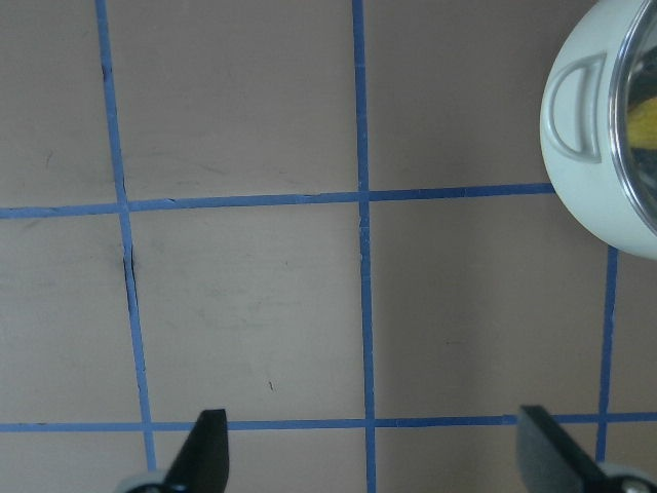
the lid horizontal side vs hand	right
